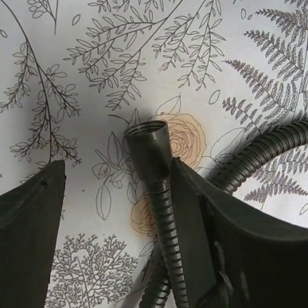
From the lens, the threaded nut at x=148, y=141 is about 0.148 meters away.
For the fingers to line up with the threaded nut at x=148, y=141, the hand should shift 0.014 meters right.
